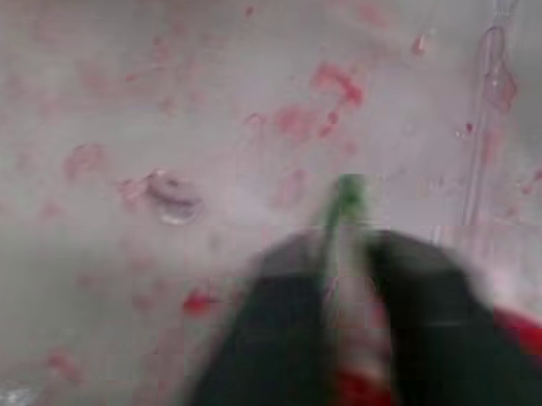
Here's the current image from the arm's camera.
Quick one: depth of pixel [191, 240]?
4.7 in.
What distance is there between pixel [120, 208] and pixel [200, 136]?
0.8 in.
What's the range from the camera to pixel [200, 136]?
4.6 in.
